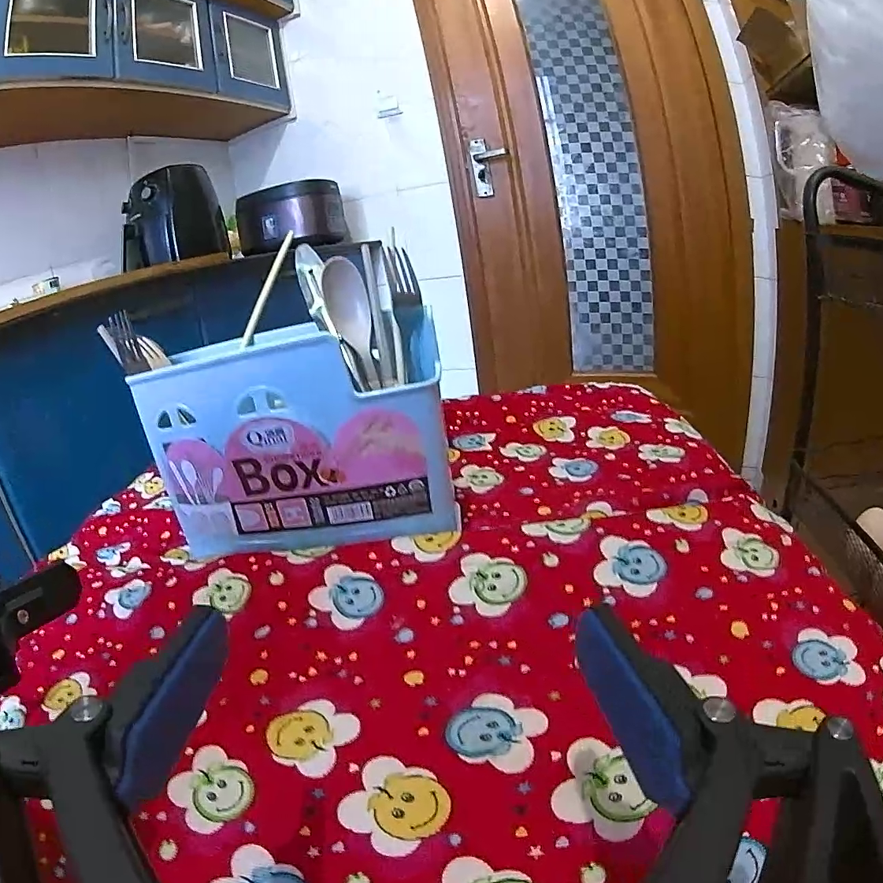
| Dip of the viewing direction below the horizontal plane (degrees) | 22 |
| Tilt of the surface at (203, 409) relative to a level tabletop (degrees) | 88 |
